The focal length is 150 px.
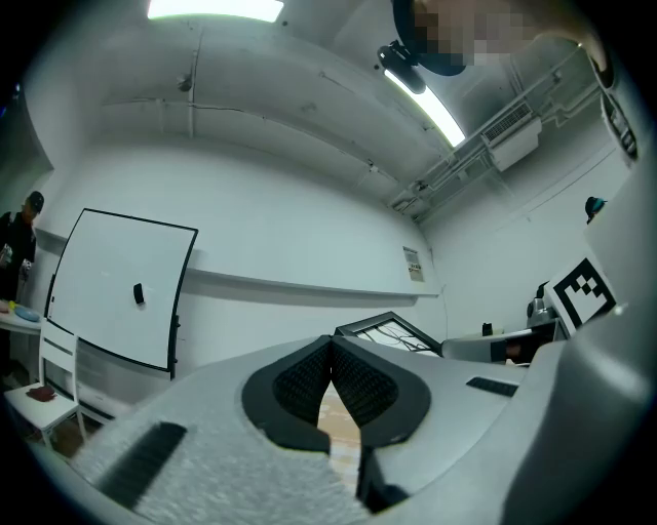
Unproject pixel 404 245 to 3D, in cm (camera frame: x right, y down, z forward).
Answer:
(118.9, -22.2, 224.1)

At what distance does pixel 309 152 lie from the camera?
1.698 metres

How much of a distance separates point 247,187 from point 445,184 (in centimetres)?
295.6

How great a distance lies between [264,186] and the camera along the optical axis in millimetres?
1414

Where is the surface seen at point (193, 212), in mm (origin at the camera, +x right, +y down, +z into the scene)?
(-1071, -377, 978)

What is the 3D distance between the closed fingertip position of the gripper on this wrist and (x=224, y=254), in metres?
1.178

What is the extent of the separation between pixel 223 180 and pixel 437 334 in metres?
3.362

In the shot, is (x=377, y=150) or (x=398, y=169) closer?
(x=377, y=150)

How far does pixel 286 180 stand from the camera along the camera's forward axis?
1.587m

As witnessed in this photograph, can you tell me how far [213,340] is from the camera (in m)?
0.874

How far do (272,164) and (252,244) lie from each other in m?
1.096

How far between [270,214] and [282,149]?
3.289 ft

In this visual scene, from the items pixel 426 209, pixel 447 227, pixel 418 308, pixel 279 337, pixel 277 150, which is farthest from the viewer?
pixel 426 209

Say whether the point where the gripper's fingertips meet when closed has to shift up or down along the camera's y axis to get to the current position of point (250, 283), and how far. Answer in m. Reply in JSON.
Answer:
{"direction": "down", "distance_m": 0.139}

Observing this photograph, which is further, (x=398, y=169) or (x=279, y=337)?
(x=398, y=169)

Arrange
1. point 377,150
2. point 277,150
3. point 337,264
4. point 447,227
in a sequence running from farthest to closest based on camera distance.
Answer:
point 447,227
point 377,150
point 277,150
point 337,264

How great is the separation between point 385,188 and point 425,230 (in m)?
1.238

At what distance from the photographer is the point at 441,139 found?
149.1 centimetres

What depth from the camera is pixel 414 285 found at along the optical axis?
6.447 ft

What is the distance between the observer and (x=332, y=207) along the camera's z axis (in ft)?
5.776

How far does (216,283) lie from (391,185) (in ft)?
8.298

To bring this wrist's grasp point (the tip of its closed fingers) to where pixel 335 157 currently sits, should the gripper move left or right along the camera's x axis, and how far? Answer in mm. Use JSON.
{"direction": "right", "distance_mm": 85}

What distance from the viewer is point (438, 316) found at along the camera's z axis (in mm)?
2102

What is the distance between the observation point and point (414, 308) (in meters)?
2.029

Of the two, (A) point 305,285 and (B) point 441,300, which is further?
(B) point 441,300

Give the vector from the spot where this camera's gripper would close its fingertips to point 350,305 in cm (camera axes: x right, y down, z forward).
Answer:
(22.4, 41.2, 143.5)

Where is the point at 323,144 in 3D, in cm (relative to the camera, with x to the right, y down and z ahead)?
(-4.6, -131.9, 151.8)
